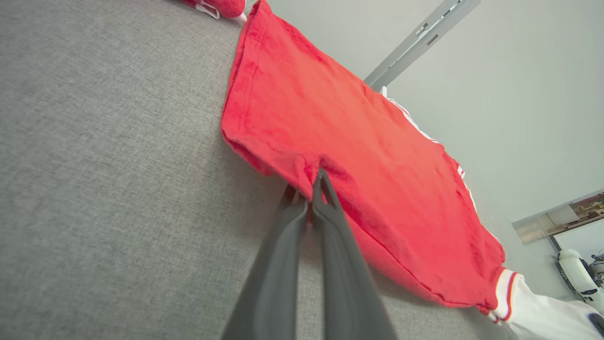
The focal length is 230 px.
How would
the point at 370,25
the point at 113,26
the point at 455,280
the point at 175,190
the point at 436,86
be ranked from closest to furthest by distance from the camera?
the point at 175,190 → the point at 113,26 → the point at 455,280 → the point at 370,25 → the point at 436,86

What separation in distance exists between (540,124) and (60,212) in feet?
4.045

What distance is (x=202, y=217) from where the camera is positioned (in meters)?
0.128

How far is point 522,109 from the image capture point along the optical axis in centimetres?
77.8

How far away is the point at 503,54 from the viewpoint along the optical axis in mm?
658

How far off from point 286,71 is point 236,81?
0.250 feet

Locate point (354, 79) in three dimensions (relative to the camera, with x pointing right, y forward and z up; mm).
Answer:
(82, 356, 129)

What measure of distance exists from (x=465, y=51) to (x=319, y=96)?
0.667 meters

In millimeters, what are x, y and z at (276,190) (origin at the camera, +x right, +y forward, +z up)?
(-18, 165, -20)

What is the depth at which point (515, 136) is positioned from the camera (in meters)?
0.861

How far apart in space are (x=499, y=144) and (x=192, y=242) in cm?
115.7

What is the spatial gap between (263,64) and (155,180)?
15.8 centimetres

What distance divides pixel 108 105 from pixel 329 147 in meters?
0.168

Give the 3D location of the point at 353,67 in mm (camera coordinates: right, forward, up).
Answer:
(163, 721, 300)

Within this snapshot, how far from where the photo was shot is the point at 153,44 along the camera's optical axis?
16.6 centimetres

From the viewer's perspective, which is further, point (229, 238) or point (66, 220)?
point (229, 238)

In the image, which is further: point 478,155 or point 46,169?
point 478,155

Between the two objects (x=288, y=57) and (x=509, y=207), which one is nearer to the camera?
(x=288, y=57)

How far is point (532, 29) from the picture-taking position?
60.2 centimetres

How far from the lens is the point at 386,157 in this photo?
28.4cm

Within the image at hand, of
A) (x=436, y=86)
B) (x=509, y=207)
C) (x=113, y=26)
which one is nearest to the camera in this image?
(x=113, y=26)

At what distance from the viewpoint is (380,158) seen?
0.273m

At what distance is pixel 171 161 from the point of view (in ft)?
0.434
